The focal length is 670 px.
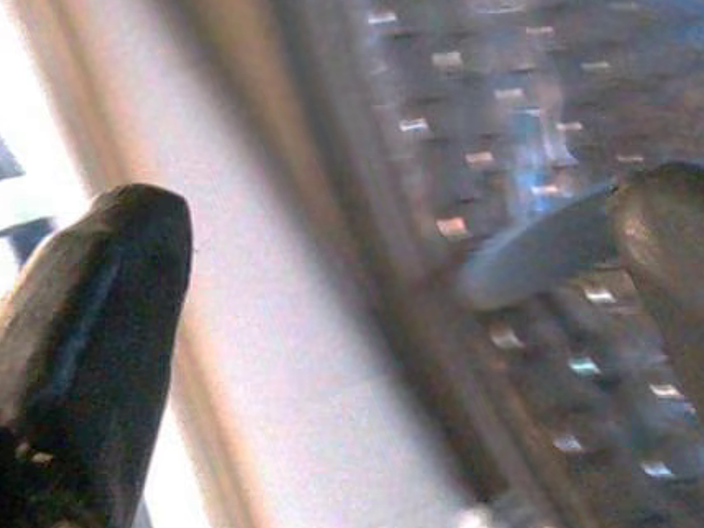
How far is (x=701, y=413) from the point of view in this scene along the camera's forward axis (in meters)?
0.086

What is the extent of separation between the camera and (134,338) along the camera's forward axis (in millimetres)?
73

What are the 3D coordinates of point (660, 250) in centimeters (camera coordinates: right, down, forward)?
(4.2, -0.2, 8.9)

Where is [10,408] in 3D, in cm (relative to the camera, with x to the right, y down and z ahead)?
(-2.9, 1.2, 5.8)

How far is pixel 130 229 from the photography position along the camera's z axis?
77 mm

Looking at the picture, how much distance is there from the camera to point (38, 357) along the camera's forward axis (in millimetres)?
61

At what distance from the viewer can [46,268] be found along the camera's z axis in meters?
0.070

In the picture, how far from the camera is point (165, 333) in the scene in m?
0.083

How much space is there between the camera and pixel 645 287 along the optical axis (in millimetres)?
95

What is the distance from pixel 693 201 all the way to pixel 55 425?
75 millimetres

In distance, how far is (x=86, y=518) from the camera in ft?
0.212

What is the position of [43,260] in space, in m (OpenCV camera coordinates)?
(-0.032, 0.000, 0.071)

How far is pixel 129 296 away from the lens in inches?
2.87
